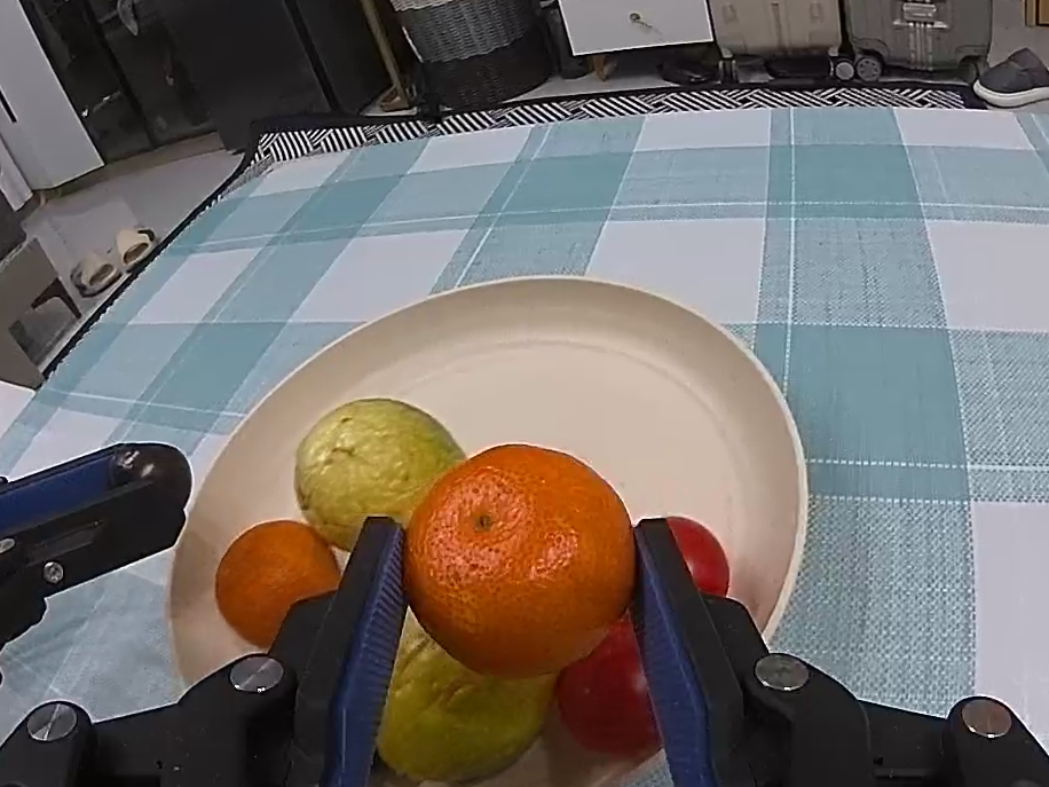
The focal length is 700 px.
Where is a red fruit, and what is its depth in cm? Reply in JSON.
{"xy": [606, 711], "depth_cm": 13.5}
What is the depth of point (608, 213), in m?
0.335
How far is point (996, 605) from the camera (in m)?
0.146
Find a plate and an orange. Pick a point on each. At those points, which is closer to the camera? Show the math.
Plate: pixel (599, 370), depth ≈ 24.4 cm
Orange: pixel (517, 541), depth ≈ 10.4 cm
Comparison: 10.4 < 24.4
Closer: orange
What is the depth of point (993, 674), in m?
0.134
